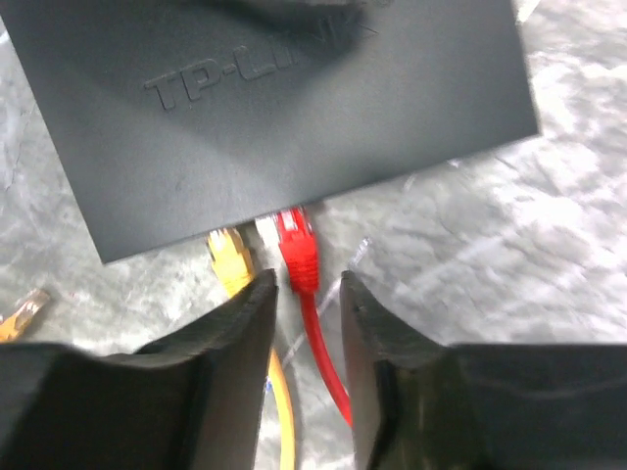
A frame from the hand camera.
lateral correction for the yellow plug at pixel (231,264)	29 millimeters left
